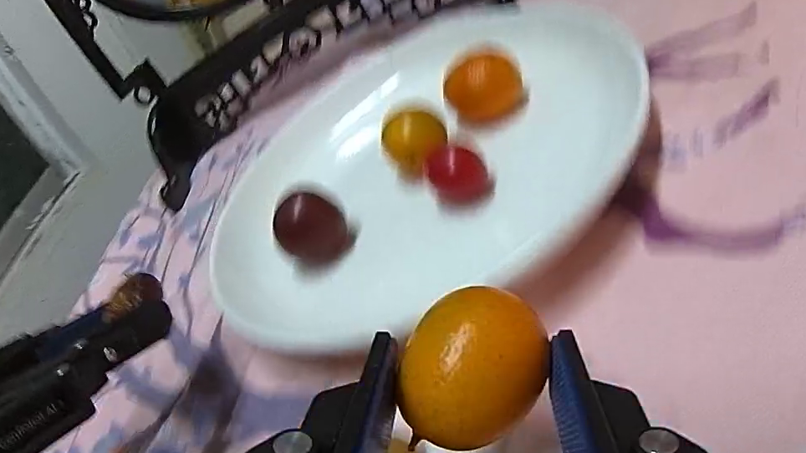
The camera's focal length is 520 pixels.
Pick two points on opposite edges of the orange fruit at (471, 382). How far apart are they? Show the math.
Actual size ≈ 3.9 cm
Endpoints: (469, 450), (475, 286)
Apparent size = √((475 − 469)² + (450 − 286)²) = 164 px
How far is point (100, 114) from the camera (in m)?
1.090
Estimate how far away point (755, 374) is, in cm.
14.1
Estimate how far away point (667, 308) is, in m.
0.173
